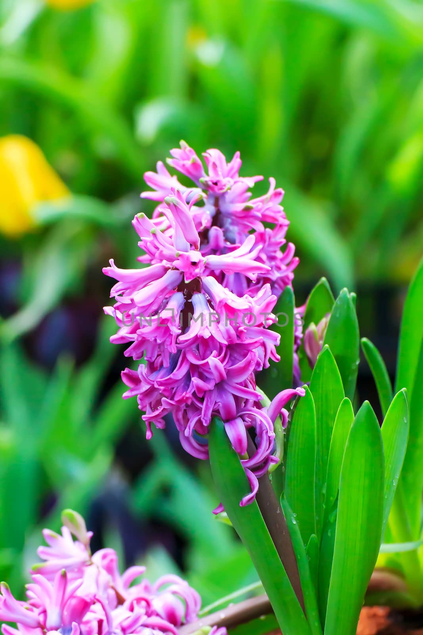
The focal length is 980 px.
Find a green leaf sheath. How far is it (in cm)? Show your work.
Location: (323, 420)
Edges: (318, 536), (327, 348)
Span in the image = sqrt((327 - 318)**2 + (536 - 348)**2) = 188 px
Physical span ~ 9.0 cm
Depth = focal length * physical span / span in the image = 980 * 9.0 / 188 = 46.9 cm
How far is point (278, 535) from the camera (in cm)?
43.9
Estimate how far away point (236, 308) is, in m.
0.387
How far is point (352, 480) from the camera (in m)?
0.416
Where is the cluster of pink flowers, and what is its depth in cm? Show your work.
Location: (205, 306)
Edges: (205, 154), (243, 501)
Span in the image = sqrt((243 - 205)**2 + (501 - 154)**2) = 349 px
Physical span ~ 14.3 cm
Depth = focal length * physical span / span in the image = 980 * 14.3 / 349 = 40.2 cm
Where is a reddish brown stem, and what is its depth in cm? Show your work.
Location: (278, 528)
Edges: (248, 437), (304, 609)
Span in the image = sqrt((304 - 248)**2 + (609 - 437)**2) = 181 px
Physical span ~ 8.1 cm
Depth = focal length * physical span / span in the image = 980 * 8.1 / 181 = 43.9 cm
